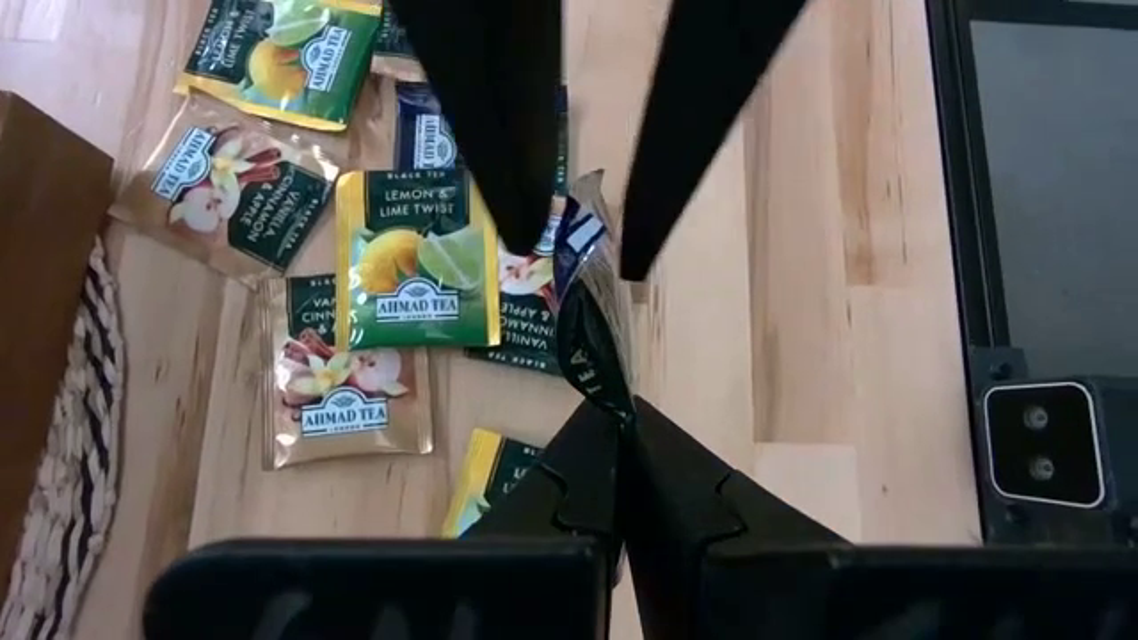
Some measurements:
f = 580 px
<question>Where is the yellow-green lemon sachet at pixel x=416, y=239 located with respect to the camera? Answer as x, y, z in mm, with axes x right, y down, z forward.</question>
<answer>[-64, -35, 235]</answer>
<question>How is the brand label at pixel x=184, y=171 positioned relative to the camera? Give its x, y, z in mm, where the axes are x right, y down, z forward.</question>
<answer>[-163, -64, 239]</answer>
